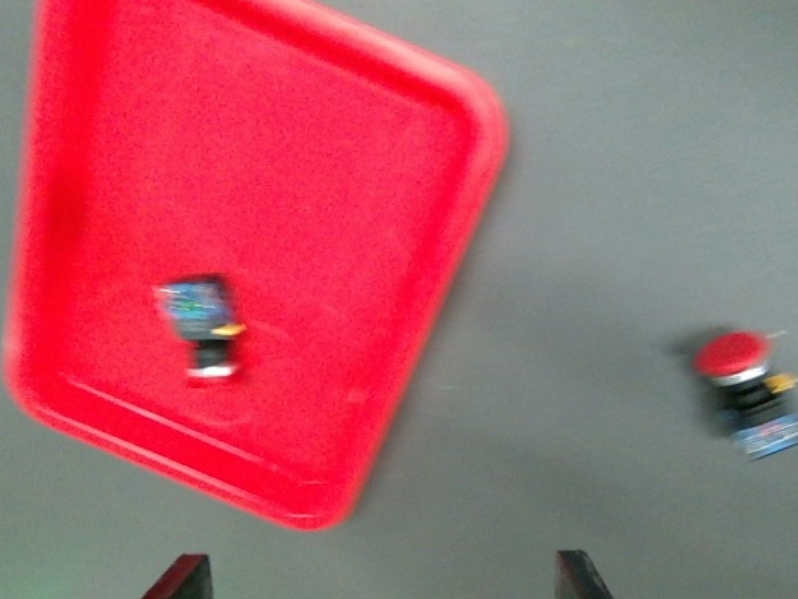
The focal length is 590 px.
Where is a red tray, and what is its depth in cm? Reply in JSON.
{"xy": [264, 143], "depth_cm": 36.1}
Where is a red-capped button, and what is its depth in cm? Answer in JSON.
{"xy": [733, 354], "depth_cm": 35.6}
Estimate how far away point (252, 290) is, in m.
0.401
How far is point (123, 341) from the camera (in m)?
0.430
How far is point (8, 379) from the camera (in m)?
0.459
